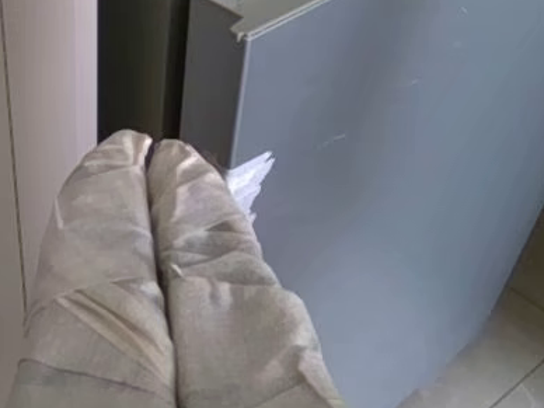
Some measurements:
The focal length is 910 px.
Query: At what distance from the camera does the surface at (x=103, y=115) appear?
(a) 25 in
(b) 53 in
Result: (a)
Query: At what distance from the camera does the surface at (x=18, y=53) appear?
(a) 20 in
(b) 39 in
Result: (a)
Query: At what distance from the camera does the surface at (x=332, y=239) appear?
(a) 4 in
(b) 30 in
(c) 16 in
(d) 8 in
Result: (b)
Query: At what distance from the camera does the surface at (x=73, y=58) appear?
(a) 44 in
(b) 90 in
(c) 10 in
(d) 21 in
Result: (d)
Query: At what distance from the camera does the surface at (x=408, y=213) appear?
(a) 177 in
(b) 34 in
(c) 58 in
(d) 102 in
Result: (b)
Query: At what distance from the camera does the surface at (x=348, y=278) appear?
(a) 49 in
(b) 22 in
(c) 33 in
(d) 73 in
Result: (c)
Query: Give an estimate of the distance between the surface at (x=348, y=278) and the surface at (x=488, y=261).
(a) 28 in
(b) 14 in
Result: (b)
